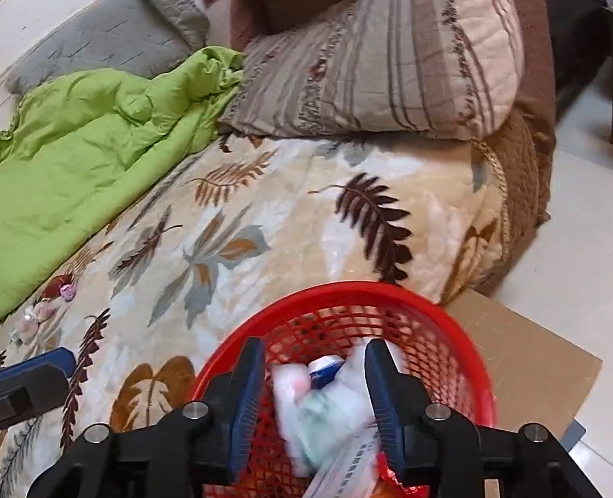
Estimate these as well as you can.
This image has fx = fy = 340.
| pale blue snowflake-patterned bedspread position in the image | not in the image |
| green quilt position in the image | <73, 156> |
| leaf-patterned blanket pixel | <264, 221> |
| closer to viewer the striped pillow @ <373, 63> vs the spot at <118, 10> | the striped pillow @ <373, 63> |
